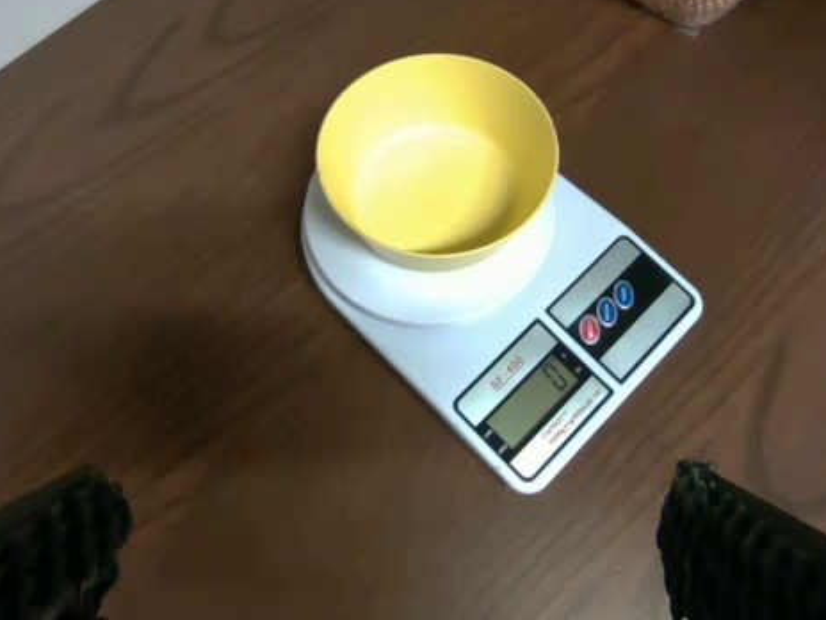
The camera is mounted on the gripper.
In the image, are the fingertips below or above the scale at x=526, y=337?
The fingertips appear below the scale at x=526, y=337 in the image.
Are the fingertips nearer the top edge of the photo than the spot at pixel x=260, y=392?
No.
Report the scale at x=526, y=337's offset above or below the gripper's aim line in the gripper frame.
Go 3.3 inches down.
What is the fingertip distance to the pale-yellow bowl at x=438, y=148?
10.5 inches in a straight line.
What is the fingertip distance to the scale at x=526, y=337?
9.0 inches in a straight line.
